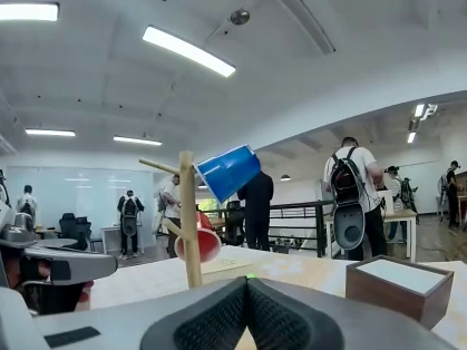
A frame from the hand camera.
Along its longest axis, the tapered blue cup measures 80 millimeters.
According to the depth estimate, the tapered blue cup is 216 millimeters from the camera.
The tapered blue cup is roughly 53 millimeters across.
